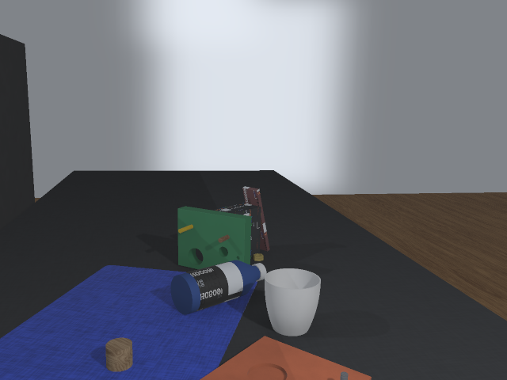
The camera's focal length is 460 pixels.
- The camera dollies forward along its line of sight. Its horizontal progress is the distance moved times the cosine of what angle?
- approximately 11 degrees
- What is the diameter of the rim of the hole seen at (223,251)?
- approximately 2 centimeters
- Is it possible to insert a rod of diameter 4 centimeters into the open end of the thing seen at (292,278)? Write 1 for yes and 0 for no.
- 1
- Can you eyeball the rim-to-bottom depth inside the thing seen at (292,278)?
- approximately 7 centimeters
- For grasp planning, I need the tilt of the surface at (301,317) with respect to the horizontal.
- approximately 78 degrees
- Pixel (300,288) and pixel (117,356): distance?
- approximately 29 centimeters
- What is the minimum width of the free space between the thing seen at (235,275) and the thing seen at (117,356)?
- approximately 13 centimeters
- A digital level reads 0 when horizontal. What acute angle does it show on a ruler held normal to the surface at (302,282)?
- approximately 4 degrees
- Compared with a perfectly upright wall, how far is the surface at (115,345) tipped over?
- approximately 90 degrees
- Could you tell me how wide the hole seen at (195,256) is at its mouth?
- approximately 4 centimeters
